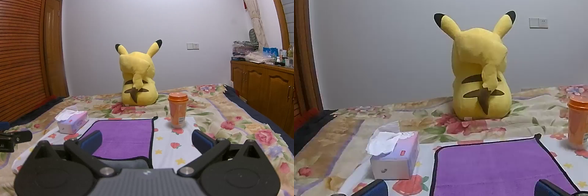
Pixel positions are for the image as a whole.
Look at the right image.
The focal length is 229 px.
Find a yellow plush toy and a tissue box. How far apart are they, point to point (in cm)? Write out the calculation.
Yellow plush toy: pixel (479, 73), depth ≈ 84.3 cm
Tissue box: pixel (396, 156), depth ≈ 48.9 cm
Offset in the image plane ≈ 34.1 cm
Depth offset = 84.3 − 48.9 = 35.4 cm
Straight-line distance = √(offset in the image plane² + depth offset²) = √(34.1² + 35.4²) = 49.2 cm
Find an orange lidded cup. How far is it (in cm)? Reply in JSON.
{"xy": [580, 122], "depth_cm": 54.6}
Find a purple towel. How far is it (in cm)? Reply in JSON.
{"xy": [497, 174], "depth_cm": 49.7}
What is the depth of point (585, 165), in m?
0.498
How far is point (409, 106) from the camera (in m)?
1.102
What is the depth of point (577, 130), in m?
0.560
